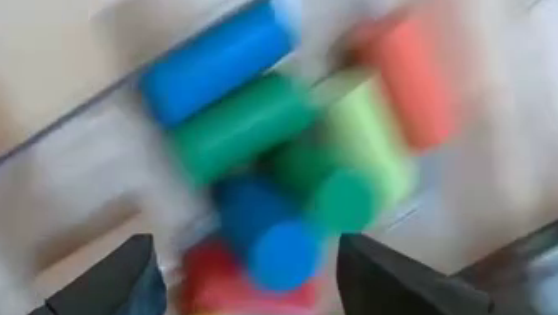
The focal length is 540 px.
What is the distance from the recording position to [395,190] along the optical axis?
257 millimetres

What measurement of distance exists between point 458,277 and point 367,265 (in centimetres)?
26.0

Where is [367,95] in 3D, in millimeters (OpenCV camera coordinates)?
(37, -27, 241)

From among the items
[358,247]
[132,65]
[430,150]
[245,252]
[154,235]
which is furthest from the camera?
[430,150]

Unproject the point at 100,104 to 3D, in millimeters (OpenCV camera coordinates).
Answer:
(-78, -24, 230)

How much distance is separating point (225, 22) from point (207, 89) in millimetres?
30

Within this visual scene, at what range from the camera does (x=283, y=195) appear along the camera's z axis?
0.223 m

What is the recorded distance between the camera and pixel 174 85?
0.697 feet

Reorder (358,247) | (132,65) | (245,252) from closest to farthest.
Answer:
(358,247) → (245,252) → (132,65)

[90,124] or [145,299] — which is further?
[90,124]

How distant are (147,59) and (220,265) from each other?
10.0cm

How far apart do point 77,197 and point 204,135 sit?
0.228 ft

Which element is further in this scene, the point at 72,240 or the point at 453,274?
the point at 453,274

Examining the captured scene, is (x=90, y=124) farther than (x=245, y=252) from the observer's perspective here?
Yes

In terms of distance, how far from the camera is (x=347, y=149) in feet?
0.795

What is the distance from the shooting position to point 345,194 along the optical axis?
0.704 ft

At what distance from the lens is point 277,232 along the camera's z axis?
0.206m

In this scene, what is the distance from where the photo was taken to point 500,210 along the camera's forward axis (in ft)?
1.092

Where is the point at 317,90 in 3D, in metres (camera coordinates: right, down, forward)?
(0.017, -0.031, 0.257)

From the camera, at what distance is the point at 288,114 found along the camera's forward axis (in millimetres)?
228

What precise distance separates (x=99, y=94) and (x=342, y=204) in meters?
0.113

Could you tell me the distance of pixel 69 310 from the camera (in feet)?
0.224

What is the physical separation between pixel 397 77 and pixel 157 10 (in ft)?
0.353
